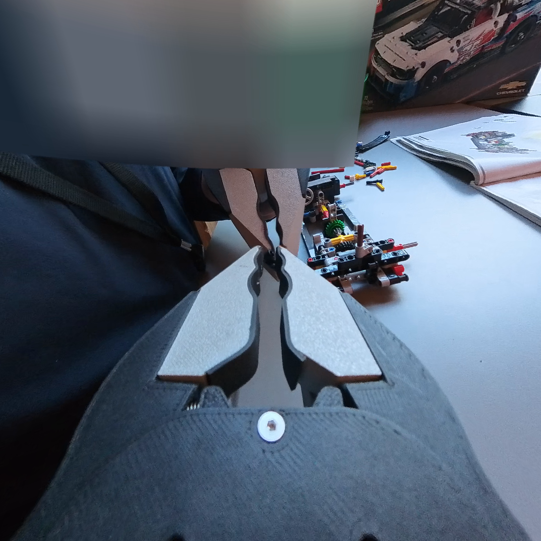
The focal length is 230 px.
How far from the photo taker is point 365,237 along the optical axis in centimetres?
24.0

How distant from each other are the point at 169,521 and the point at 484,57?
87.7 cm

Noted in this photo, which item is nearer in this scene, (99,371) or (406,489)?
(406,489)

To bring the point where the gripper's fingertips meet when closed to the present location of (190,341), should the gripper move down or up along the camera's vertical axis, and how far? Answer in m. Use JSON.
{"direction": "down", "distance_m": 0.037}

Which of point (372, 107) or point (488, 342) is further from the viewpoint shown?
point (372, 107)

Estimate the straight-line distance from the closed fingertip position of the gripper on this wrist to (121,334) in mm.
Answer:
128

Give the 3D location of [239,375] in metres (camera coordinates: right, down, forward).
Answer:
(-0.010, 0.033, 0.070)

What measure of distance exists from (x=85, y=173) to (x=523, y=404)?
32.6 cm

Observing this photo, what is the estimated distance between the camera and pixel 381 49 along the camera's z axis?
0.607m

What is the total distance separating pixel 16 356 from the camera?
0.394 ft

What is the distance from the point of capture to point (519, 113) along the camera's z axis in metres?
0.458

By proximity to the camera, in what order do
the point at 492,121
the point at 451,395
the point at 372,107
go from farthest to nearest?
the point at 372,107, the point at 492,121, the point at 451,395

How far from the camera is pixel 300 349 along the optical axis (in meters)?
0.071

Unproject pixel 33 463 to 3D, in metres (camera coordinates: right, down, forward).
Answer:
(-0.140, 0.114, 0.134)

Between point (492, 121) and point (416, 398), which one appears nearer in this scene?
point (416, 398)

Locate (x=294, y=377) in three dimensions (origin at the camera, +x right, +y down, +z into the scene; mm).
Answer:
(8, 36, 76)

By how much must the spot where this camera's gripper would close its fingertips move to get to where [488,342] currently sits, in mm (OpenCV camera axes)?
(156, 65, 9)

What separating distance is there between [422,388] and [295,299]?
0.048m

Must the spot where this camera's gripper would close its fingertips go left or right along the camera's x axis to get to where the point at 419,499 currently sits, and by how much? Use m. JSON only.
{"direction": "right", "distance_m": 0.027}

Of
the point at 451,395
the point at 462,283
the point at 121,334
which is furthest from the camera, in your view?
the point at 462,283

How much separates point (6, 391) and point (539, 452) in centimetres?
27.8

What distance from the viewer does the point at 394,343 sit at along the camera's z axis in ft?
0.242

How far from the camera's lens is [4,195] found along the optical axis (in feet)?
0.423

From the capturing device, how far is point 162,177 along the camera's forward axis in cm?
25.0

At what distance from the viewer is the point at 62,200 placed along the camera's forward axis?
0.152 meters

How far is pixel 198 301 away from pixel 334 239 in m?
0.190

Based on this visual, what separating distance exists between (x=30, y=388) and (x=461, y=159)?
496mm
